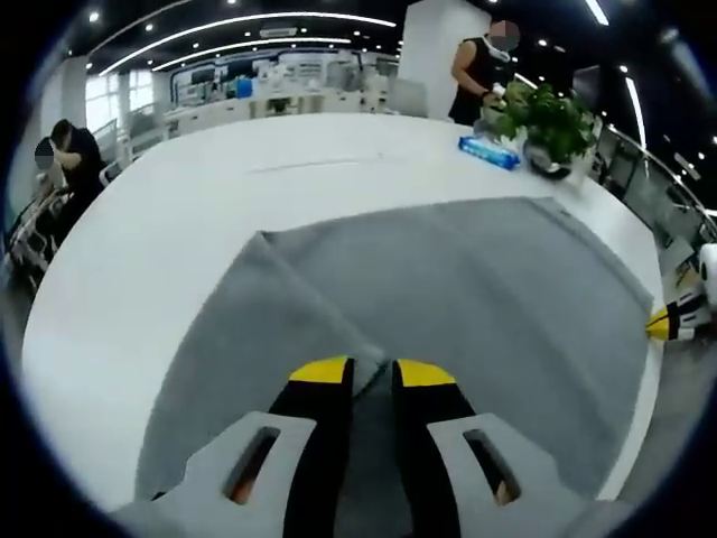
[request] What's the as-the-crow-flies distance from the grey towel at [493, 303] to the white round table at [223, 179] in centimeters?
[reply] 38.0 centimeters.
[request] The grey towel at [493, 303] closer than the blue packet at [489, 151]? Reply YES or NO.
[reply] YES.
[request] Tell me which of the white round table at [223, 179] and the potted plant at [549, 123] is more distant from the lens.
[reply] The potted plant.
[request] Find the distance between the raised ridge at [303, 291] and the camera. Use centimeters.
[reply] 16.4 centimeters.
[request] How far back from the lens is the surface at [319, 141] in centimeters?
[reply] 46.0 centimeters.
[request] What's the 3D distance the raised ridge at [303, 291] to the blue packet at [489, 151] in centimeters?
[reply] 57.3 centimeters.
